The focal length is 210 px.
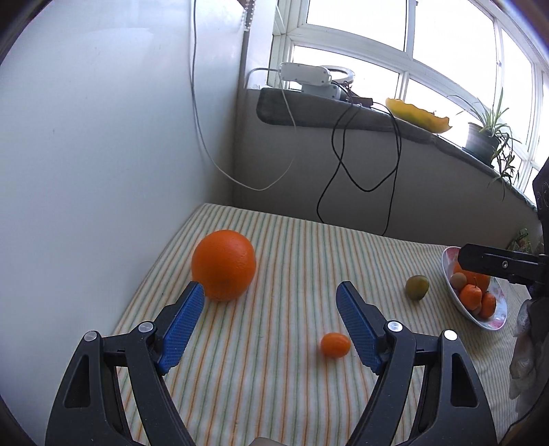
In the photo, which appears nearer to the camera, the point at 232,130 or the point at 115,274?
the point at 115,274

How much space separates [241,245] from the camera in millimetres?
198

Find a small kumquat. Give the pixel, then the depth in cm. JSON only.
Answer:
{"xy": [335, 345], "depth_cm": 15.7}

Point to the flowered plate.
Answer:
(494,321)

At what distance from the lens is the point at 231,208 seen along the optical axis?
1.078ft

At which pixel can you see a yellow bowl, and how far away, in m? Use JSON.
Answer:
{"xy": [417, 115], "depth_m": 0.382}

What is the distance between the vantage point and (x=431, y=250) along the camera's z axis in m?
0.305

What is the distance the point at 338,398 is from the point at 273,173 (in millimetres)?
455

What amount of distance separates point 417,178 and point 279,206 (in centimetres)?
37.4

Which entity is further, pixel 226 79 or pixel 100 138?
pixel 226 79

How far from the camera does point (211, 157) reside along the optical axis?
352 mm

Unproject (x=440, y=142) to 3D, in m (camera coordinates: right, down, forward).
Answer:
(0.423, -0.214, 0.365)

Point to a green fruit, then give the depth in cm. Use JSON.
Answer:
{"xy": [417, 286], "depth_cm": 21.0}

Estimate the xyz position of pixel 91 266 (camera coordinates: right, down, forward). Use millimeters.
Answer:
(-144, 31, 122)

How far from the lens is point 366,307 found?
8.4cm

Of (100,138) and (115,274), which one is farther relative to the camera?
(115,274)

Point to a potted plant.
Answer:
[484,137]

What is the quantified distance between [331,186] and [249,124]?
0.241 m

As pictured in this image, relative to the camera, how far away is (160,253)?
9.42 inches

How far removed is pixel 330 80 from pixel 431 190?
1.258 feet

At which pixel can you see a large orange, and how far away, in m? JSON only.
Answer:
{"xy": [224, 264], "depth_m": 0.179}

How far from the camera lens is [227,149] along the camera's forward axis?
42.5cm

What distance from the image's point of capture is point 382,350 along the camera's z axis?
62mm
